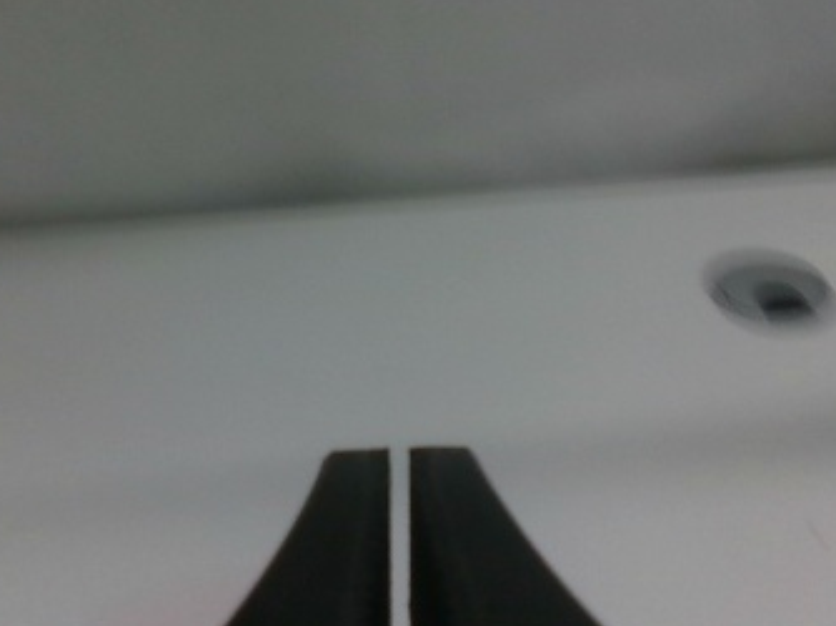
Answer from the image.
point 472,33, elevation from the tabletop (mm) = 106
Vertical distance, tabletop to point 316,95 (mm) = 76
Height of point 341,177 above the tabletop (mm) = 25
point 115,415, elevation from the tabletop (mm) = 0
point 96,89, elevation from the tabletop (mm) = 88
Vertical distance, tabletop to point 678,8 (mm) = 111
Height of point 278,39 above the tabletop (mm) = 110
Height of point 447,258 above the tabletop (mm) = 0
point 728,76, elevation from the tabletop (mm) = 70
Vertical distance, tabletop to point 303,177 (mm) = 27
